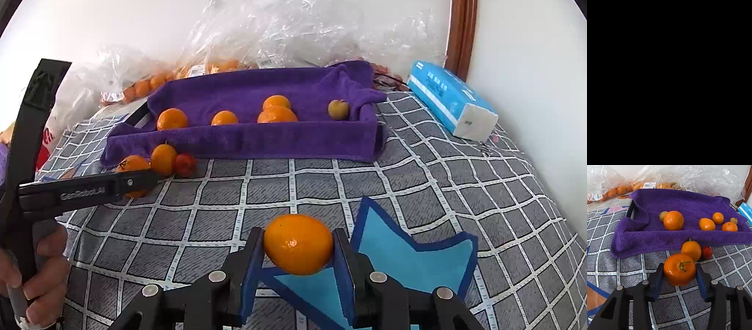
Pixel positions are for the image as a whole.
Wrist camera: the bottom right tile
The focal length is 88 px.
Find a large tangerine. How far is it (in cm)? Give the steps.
Pixel: (679, 269)
Edges: (663, 273), (695, 266)
Size in the image = √((695 - 663)² + (273 - 266)²) = 33 px
Real size ≈ 3.8 cm
Depth = focal length × real size / size in the image = 88 × 3.8 / 33 = 10.1 cm
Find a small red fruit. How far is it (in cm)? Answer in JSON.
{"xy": [707, 253], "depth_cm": 13.8}
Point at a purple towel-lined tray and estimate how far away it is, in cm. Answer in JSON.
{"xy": [655, 237], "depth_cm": 11.7}
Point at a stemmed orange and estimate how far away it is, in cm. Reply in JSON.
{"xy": [691, 250], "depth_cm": 12.5}
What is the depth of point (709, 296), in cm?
6.2
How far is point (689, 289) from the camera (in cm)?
10.9
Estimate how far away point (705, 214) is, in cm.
24.4
